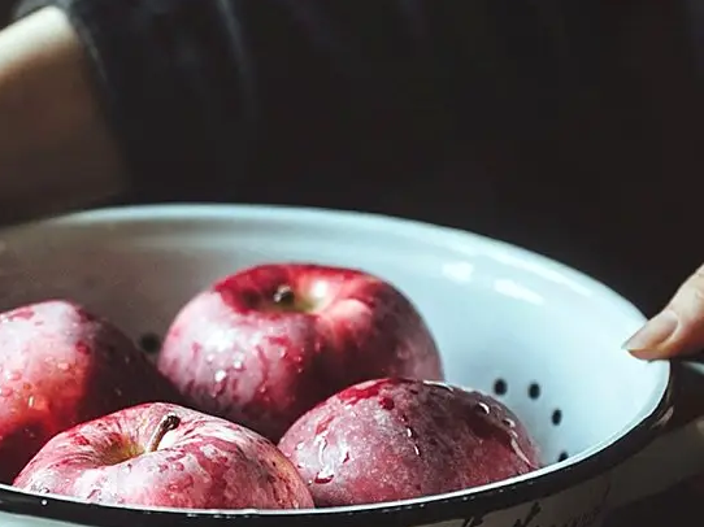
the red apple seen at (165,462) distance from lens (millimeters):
604
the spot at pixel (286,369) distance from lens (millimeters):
692
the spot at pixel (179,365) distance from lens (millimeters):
712
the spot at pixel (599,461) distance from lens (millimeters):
590
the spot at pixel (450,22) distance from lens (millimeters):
782
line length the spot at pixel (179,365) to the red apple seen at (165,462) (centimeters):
11.3
